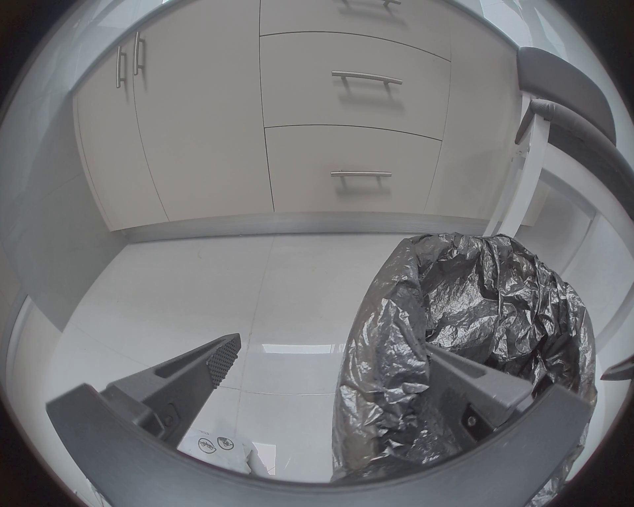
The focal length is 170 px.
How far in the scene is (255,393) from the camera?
0.220m

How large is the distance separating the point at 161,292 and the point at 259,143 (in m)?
0.475

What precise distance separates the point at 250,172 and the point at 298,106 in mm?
195

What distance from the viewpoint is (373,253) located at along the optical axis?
0.500 metres

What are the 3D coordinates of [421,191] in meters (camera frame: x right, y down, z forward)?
(0.304, -0.178, 0.431)

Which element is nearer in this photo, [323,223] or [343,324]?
[343,324]

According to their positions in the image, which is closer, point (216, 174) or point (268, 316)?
point (268, 316)

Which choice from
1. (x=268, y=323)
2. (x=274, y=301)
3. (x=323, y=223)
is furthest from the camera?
(x=323, y=223)

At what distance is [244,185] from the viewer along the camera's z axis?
0.411 m

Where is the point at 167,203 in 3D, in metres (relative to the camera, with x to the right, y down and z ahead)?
(-0.466, -0.158, 0.417)

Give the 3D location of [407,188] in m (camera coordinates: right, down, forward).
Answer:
(0.253, -0.181, 0.426)

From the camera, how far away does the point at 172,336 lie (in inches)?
10.98

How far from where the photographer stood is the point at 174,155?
335 millimetres

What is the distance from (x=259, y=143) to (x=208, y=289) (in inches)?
15.04

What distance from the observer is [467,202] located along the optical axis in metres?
0.446

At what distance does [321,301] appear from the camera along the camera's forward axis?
0.370 metres

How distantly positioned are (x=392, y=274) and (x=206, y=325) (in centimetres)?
38.4

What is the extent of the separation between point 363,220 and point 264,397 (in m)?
0.531

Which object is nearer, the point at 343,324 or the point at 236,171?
the point at 343,324

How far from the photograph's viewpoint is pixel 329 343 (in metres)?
0.295

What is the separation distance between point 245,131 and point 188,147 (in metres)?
0.164

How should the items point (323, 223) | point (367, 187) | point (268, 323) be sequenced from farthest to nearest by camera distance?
1. point (323, 223)
2. point (367, 187)
3. point (268, 323)

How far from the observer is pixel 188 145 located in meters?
0.326
